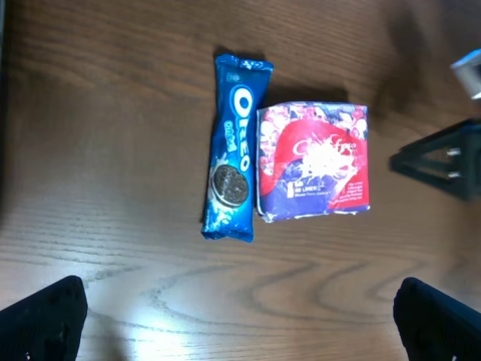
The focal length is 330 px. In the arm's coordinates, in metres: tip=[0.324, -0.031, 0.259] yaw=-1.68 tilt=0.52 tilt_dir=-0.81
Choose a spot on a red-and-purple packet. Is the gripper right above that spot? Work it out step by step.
Red-and-purple packet: at (312, 133)
Going straight down, the gripper lands at: (150, 196)
Error right in the image ≈ 0.158 m
Error up in the image ≈ 0.067 m
Image right, in the arm's axes = (cos(yaw), sin(yaw)) = (cos(-1.68), sin(-1.68)) = (-0.109, -0.994)
Image up, in the arm's axes = (-sin(yaw), cos(yaw)) = (0.994, -0.109)
Move = error right × image right + error up × image up = 0.158 × (-0.109, -0.994) + 0.067 × (0.994, -0.109) = (0.049, -0.164) m
New position = tip + move = (0.324, -0.031) + (0.049, -0.164) = (0.373, -0.195) m
Distance to move = √(0.049² + (-0.164)²) = 0.171 m
Lined up (within 0.02 m)? 0.171 ≥ 0.02, so no
